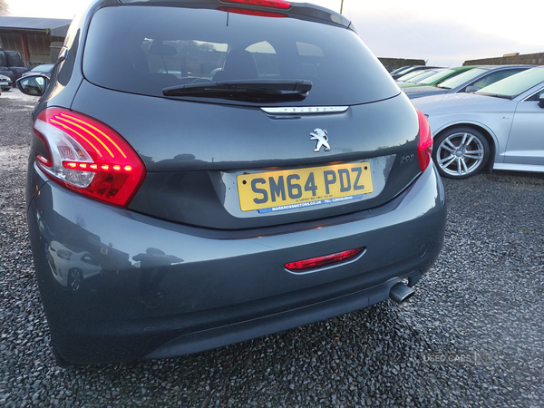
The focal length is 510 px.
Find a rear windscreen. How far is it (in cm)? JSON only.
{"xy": [228, 54], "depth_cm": 204.8}
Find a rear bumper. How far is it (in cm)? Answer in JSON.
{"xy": [217, 271], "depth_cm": 173.4}
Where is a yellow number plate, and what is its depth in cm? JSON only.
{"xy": [304, 188], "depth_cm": 188.4}
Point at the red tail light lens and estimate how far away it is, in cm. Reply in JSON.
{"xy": [88, 157], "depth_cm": 171.4}
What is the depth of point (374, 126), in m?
2.02
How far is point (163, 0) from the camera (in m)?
2.12
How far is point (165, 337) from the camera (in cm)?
178.5
